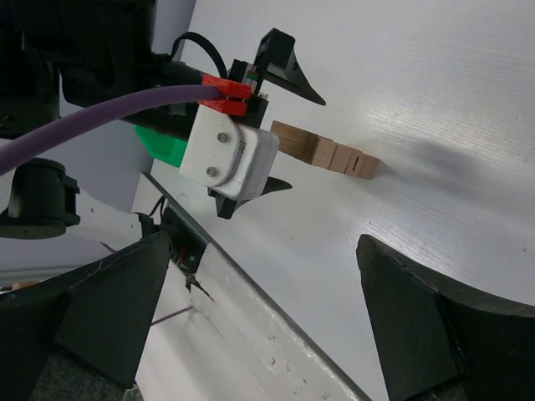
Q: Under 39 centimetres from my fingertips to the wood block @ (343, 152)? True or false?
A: true
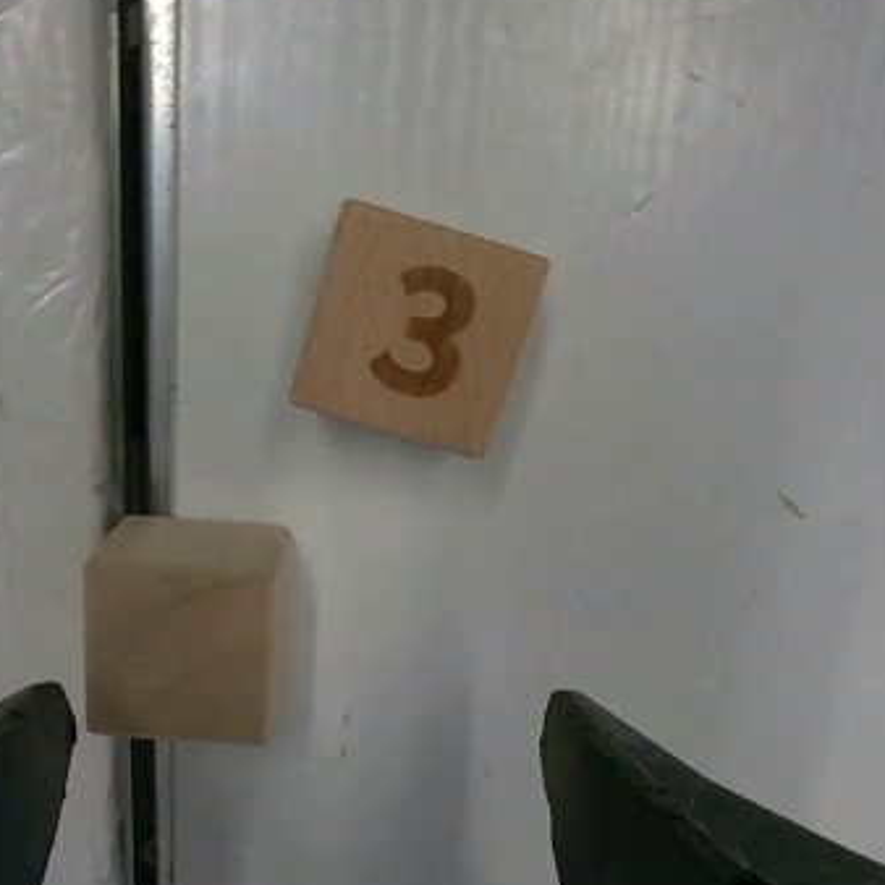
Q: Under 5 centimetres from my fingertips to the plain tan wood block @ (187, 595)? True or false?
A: true
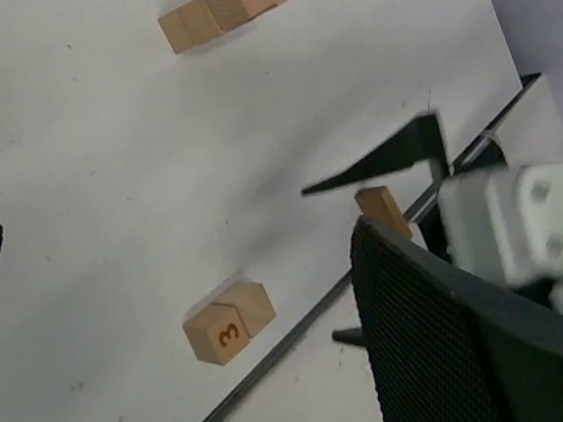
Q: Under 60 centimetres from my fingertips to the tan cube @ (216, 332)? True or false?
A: true
